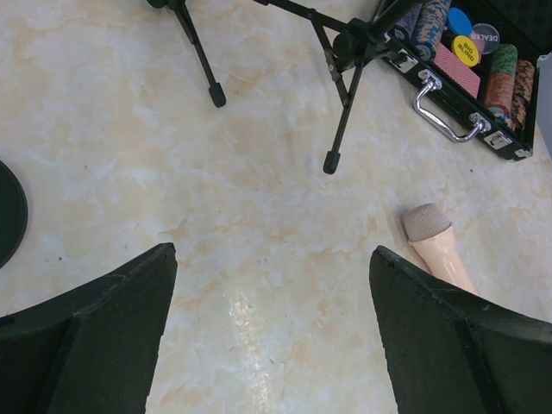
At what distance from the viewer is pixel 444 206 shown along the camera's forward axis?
0.479m

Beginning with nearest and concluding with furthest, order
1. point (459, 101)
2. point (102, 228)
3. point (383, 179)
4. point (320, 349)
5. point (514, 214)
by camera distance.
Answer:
1. point (102, 228)
2. point (320, 349)
3. point (383, 179)
4. point (459, 101)
5. point (514, 214)

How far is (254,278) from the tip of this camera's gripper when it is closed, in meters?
0.194

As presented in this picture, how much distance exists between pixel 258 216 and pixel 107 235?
13.4 cm

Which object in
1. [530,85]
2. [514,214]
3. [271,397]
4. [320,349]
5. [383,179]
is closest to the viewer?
[271,397]

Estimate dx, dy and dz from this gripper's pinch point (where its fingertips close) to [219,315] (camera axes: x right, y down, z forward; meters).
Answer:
(-0.045, 0.072, 0.165)

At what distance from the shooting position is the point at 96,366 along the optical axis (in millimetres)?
83

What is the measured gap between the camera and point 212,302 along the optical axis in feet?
1.033

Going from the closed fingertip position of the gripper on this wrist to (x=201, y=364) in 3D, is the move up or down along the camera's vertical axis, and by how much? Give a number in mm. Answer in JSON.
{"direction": "down", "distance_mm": 107}

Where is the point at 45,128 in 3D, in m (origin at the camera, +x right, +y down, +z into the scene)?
(-0.184, -0.062, 0.292)

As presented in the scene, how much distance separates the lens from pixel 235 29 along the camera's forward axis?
40.5cm

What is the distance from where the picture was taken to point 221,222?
338 millimetres

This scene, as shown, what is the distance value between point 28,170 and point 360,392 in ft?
1.136

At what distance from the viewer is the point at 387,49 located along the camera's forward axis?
0.476 meters

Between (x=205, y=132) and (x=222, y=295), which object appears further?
(x=205, y=132)

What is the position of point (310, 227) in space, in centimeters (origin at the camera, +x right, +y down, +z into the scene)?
(3.5, 2.1, 38.0)

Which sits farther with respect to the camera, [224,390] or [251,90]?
[251,90]

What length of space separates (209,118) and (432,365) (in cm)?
31.5

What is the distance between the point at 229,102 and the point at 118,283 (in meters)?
0.304

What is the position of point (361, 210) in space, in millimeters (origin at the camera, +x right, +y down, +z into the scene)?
(95, 4, 416)

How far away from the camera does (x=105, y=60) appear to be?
0.330 meters

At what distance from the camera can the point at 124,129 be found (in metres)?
0.320

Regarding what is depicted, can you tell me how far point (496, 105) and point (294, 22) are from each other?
307mm

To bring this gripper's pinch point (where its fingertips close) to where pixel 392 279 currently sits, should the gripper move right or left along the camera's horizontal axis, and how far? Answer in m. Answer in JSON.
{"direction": "right", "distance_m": 0.040}

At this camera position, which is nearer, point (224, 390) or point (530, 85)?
point (224, 390)

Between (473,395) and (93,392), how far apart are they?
8.0 cm

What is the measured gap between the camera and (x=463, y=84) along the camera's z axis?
1.743 feet
